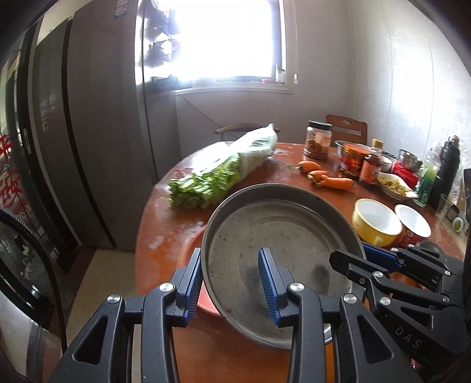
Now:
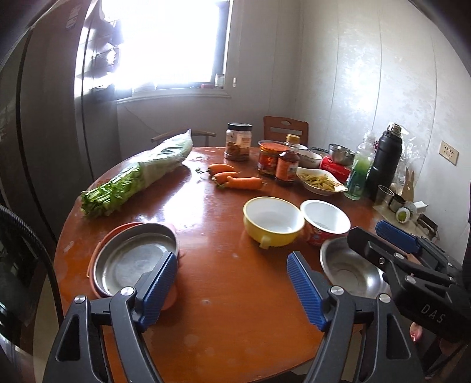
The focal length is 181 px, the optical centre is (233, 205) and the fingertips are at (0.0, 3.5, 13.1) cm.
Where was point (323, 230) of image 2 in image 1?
[414, 233]
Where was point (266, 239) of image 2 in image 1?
[380, 239]
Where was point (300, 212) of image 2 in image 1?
[395, 216]
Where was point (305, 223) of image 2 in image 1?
[402, 226]
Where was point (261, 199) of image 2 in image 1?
[365, 200]
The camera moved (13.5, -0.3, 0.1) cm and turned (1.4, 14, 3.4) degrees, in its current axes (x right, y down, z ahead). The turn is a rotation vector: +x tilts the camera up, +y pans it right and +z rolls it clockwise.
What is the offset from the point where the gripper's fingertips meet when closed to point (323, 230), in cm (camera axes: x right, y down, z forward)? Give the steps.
In image 1: (414, 233)
Lens distortion: too large to triangulate
Depth ≈ 28.2 cm
Right of the camera ≈ 15.4 cm
Down from the camera ≈ 4.3 cm
Offset = (right, down, depth) − fingertips = (15.4, 4.3, 28.2) − (0.0, 3.5, 13.1) = (15.4, 0.8, 15.1) cm
Between the fingers? no
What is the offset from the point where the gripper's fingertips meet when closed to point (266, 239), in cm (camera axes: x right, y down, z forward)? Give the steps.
In image 1: (380, 239)
Lens distortion: too large to triangulate
Depth ≈ 27.5 cm
Right of the camera = (x − centre x) × depth / focal length = (266 − 233) × 27.5 / 181 = 5.0 cm
Down from the camera = (y − centre y) × depth / focal length = (239 − 205) × 27.5 / 181 = 5.2 cm
Offset = (right, down, depth) − fingertips = (5.0, 5.2, 27.5) − (0.0, 3.5, 13.1) = (5.0, 1.7, 14.4) cm
Between the fingers? no
